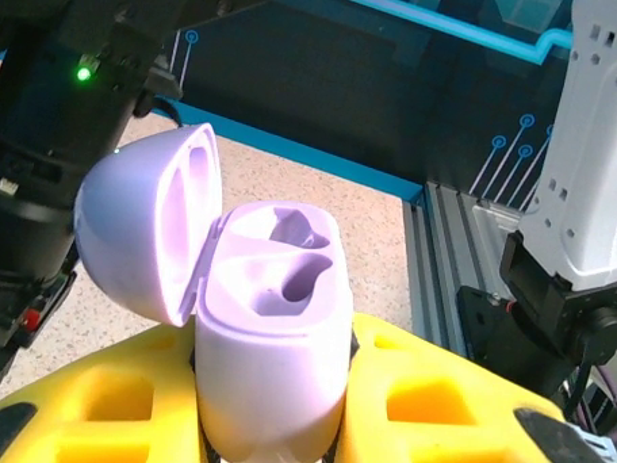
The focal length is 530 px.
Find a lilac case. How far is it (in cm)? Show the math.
Location: (257, 271)
Opposite edges: (136, 142), (338, 422)
Size in pixels = sqrt((338 - 136)^2 + (422 - 142)^2) = 345 px
Actual size ≈ 4.8 cm
Distance = focal length * actual size / size in pixels = 530 * 4.8 / 345 = 7.4 cm
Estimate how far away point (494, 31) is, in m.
0.625
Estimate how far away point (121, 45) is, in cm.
18.6
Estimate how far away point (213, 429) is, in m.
0.066
